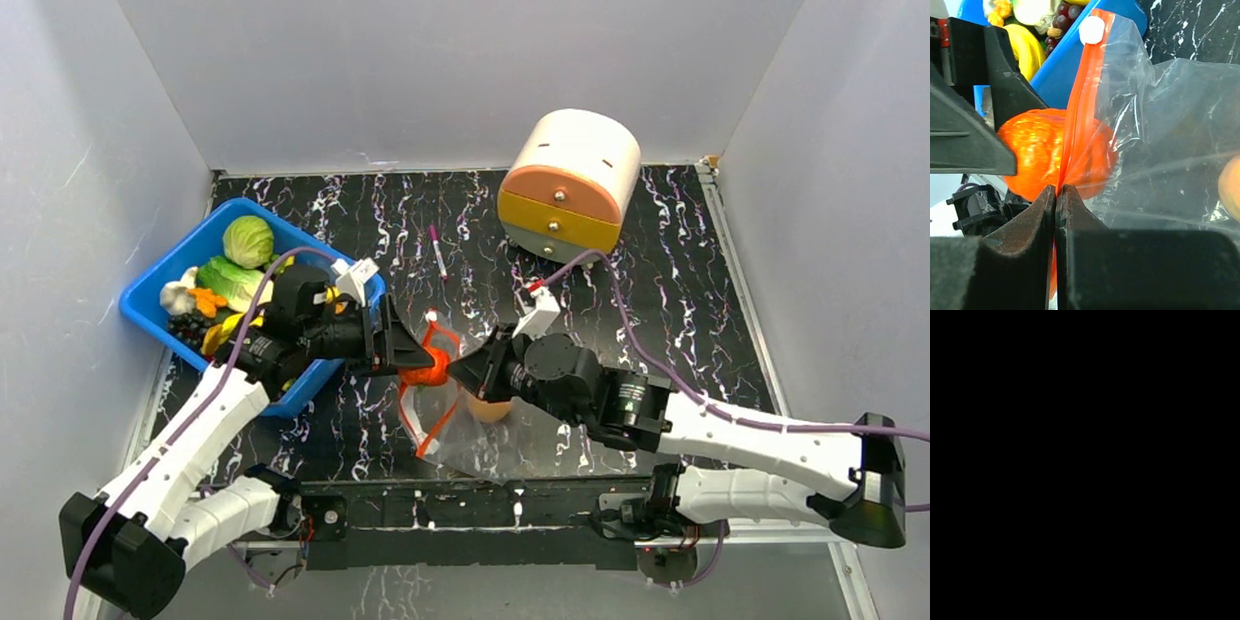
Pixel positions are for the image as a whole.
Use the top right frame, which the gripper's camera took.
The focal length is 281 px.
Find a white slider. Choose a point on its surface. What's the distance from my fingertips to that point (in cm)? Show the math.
Where the fingertips would meet: at (1057, 190), depth ≈ 14.9 cm
White slider: at (1091, 30), depth ≈ 14.9 cm
Forward = object depth - fingertip depth = 14.9 - 14.9 = 0.0 cm
Right of the fingertips ≈ 1.8 cm
Down from the fingertips ≈ -8.5 cm
Straight-line distance = √(forward² + right² + down²) = √(0.0² + 1.8² + (-8.5)²) = 8.7 cm
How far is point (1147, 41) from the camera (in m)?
0.401
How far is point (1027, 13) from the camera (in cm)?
48.8
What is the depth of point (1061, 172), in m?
0.148
